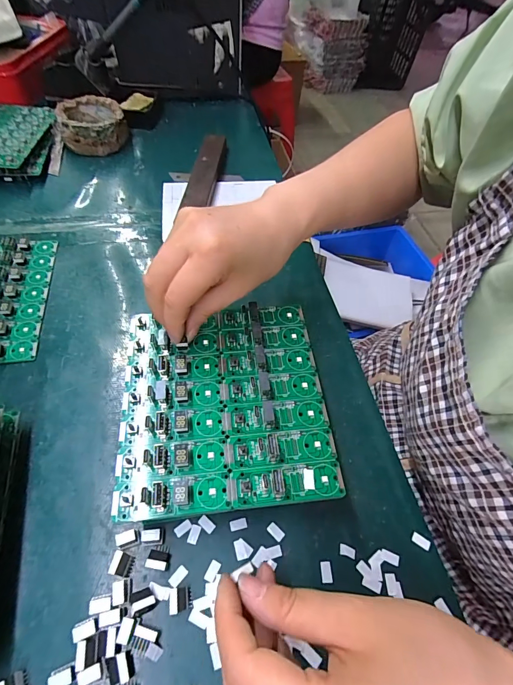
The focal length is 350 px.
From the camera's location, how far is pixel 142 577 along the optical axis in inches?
8.62

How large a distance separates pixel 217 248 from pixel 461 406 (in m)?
0.159

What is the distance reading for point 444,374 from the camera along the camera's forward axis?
196 millimetres

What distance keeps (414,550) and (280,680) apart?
14.6cm

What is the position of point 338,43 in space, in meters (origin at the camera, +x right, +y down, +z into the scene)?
(0.505, -1.839, 2.177)

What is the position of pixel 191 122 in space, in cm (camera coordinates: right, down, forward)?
(-10.2, -34.4, 55.5)

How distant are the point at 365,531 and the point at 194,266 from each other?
209 millimetres

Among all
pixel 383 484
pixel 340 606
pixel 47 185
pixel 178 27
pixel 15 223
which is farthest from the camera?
pixel 178 27

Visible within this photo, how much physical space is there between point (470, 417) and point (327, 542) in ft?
0.421

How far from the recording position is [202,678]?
0.652 feet

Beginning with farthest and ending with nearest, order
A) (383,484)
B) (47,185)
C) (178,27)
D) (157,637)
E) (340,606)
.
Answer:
(178,27), (47,185), (383,484), (157,637), (340,606)

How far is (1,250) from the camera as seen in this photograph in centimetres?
35.3

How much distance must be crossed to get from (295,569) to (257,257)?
0.666ft

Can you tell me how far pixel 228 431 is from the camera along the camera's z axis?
0.763ft

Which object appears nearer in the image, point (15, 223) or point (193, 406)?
point (193, 406)

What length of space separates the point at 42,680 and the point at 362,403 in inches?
10.39

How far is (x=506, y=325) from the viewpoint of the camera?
0.186m

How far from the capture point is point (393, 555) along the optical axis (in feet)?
0.764

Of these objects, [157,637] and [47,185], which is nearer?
[157,637]

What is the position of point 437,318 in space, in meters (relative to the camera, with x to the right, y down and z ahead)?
(0.114, -0.015, 0.224)

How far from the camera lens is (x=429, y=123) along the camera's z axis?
261mm

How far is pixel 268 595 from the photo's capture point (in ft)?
0.534

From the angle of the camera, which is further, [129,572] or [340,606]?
[129,572]
